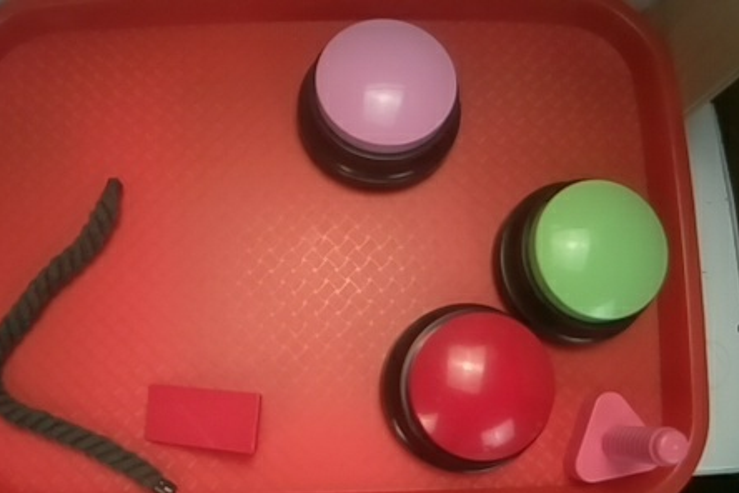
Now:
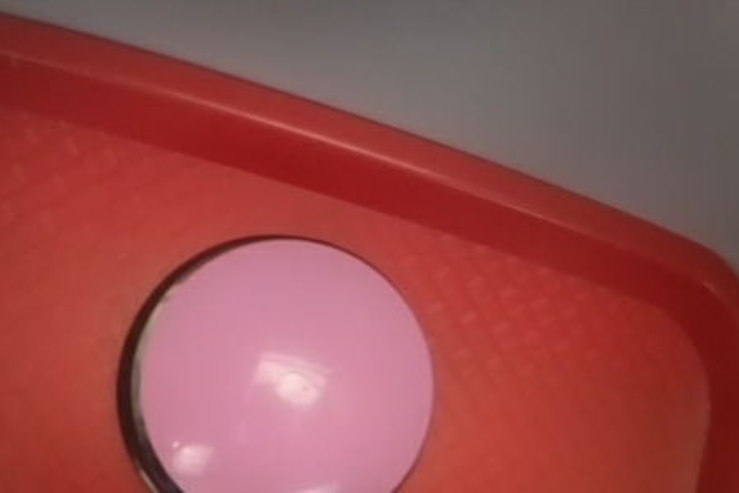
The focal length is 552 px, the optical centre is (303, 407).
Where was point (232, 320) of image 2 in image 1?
[350, 62]
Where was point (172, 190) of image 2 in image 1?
[294, 38]
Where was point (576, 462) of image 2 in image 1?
[562, 106]
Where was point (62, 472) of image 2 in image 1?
[286, 183]
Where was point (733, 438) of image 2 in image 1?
[655, 67]
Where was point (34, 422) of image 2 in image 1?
[265, 163]
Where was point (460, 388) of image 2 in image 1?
[478, 86]
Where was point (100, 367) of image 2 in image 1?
[289, 129]
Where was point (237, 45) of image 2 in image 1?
out of view
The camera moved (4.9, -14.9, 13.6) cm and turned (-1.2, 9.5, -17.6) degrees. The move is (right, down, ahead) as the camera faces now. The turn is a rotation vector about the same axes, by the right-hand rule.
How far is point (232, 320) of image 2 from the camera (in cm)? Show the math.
In image 1: (350, 62)
Lens distortion: too large to triangulate
Depth ≈ 13.4 cm
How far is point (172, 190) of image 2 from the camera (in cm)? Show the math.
In image 1: (294, 38)
Lens distortion: too large to triangulate
Depth ≈ 15.9 cm
